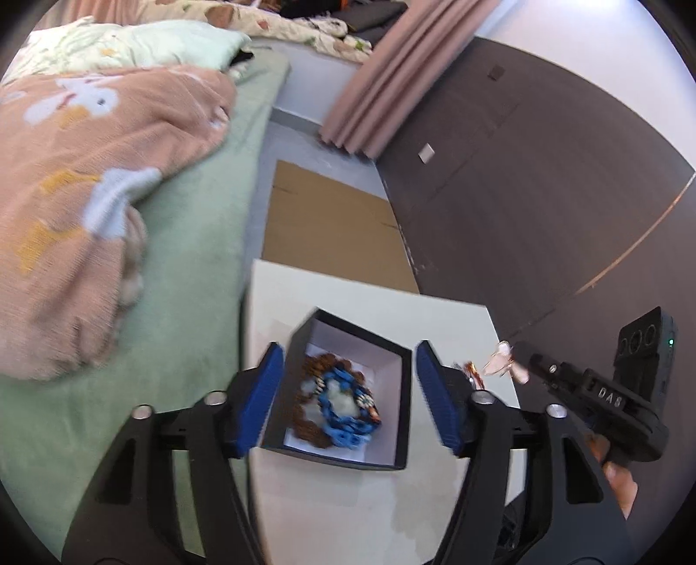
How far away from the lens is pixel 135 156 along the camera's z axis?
7.87 inches

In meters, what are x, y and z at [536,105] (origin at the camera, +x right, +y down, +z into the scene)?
(0.776, -0.714, 0.718)

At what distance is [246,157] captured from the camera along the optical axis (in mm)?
401

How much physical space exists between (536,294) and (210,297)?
869mm

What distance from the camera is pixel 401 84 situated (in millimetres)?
1208

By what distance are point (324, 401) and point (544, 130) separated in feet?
3.725

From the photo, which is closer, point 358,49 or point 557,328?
point 557,328

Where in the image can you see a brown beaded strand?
(313, 370)

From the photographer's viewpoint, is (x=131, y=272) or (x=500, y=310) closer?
(x=131, y=272)

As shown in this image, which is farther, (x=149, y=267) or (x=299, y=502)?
(x=149, y=267)

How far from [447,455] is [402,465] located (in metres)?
0.137

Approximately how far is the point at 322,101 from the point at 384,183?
2.210 ft

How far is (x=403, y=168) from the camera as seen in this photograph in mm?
1459

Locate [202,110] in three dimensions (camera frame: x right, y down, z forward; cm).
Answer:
(-23.8, -27.7, 32.7)

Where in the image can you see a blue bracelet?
(344,417)

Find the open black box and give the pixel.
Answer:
[405, 383]

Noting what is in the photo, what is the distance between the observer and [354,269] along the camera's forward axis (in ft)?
3.451

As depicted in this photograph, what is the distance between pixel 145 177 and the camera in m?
0.201

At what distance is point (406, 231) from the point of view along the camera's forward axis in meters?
1.340

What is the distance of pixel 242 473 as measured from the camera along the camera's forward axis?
16.3 cm
